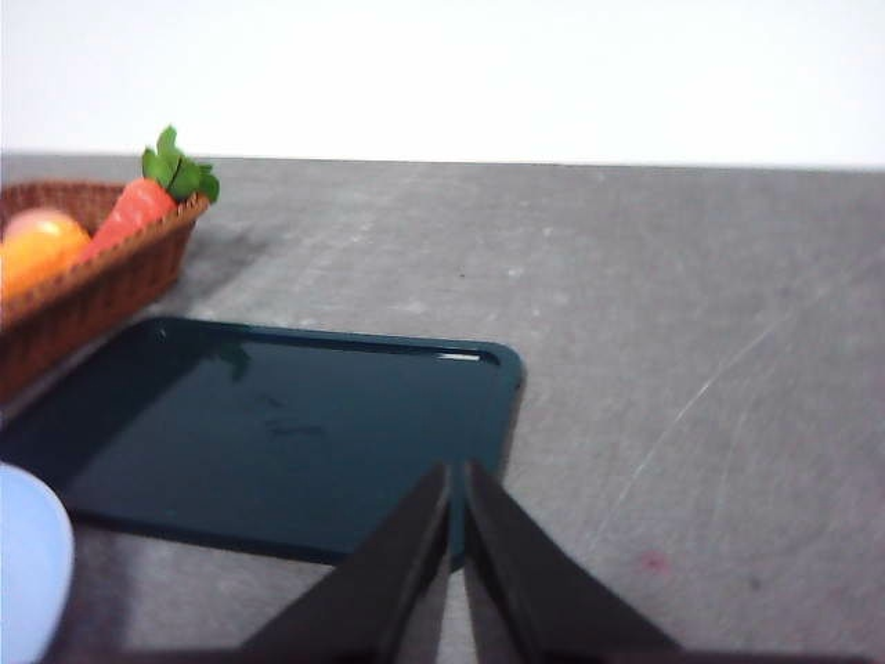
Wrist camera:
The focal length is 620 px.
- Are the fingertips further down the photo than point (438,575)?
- No
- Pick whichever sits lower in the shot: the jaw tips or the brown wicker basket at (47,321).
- The jaw tips
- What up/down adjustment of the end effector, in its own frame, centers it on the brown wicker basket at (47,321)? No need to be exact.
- 6 cm down
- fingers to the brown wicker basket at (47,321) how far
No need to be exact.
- Around 35 cm
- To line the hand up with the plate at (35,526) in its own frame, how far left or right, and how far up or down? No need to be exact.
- 18 cm left and 10 cm down
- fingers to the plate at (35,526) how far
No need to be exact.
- Around 24 cm
